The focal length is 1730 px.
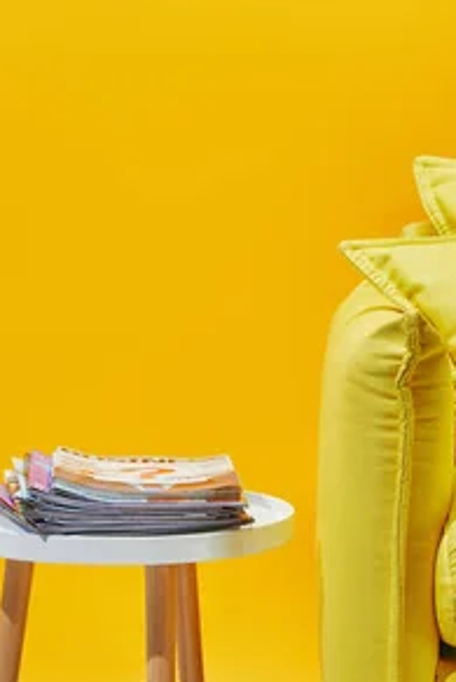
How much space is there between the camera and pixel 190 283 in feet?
9.79

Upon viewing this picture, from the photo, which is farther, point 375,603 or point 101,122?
point 101,122

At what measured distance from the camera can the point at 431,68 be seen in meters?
2.96

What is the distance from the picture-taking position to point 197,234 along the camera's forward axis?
117 inches

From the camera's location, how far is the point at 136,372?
2991mm

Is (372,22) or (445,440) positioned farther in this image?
(372,22)

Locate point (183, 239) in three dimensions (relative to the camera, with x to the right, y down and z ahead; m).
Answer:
(-0.08, -0.17, 2.98)

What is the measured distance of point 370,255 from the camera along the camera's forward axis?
7.93 ft

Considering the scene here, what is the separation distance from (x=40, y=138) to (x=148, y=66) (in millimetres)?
222

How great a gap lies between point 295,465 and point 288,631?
286mm

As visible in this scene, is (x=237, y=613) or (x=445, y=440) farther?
(x=237, y=613)

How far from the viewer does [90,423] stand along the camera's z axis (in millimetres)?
2992

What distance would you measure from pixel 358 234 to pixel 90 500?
1.00 metres

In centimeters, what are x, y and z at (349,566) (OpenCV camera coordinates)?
(14, 27, 205)

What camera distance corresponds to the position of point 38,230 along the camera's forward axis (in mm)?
2986

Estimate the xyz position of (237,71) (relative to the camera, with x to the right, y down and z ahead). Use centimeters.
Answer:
(2, -46, 296)

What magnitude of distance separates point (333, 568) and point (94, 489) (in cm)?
31

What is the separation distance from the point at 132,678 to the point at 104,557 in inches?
37.8

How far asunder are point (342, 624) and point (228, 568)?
3.08 ft

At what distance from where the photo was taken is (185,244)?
2.98 m

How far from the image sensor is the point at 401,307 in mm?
2146
